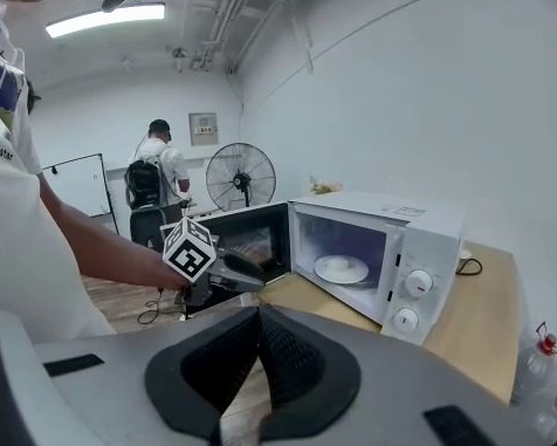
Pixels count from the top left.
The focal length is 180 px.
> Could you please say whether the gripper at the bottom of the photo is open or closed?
Closed
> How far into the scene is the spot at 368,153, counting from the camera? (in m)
1.09 m
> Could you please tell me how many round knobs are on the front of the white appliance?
Two knobs
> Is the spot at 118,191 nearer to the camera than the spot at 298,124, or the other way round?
The spot at 298,124
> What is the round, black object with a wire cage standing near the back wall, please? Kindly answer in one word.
Fan
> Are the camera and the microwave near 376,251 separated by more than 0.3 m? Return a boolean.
True
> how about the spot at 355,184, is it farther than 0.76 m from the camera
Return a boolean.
True
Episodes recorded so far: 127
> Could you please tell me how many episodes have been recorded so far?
127 episodes
